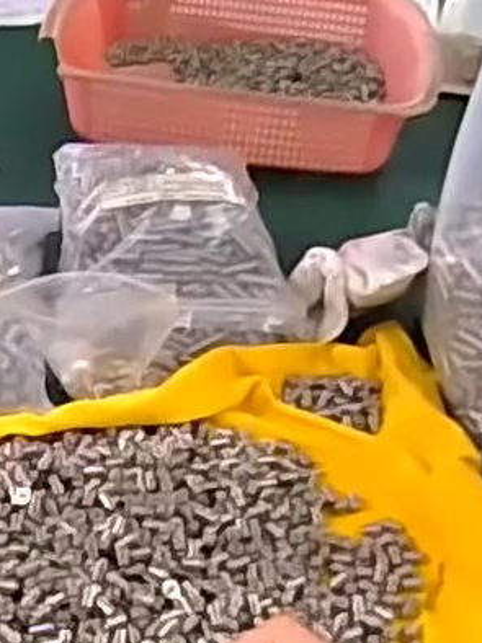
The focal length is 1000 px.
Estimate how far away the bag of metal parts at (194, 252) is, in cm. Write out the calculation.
Edges: (58, 268), (282, 268)
Physical size ≈ 14.3 cm
Apparent size = 282 - 58 = 224 px
Distance = focal length · physical size / apparent size = 1000 · 14.3 / 224 = 63.8 cm
